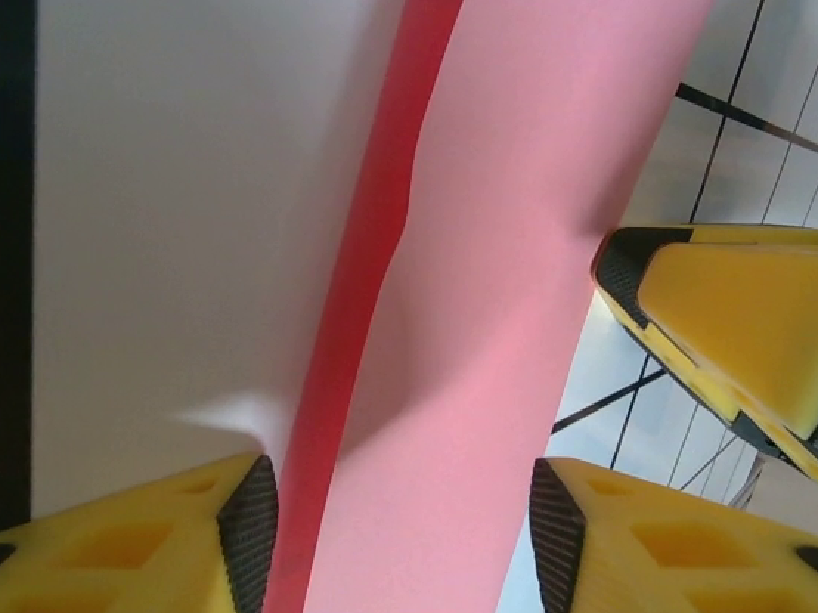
Input: Find the offset of the creased pink paper sheet located at 585,6 from the fingertip point, expressed in the gripper frame.
Output: Shift 0.036 meters right, 0.068 meters up and 0.056 meters forward.
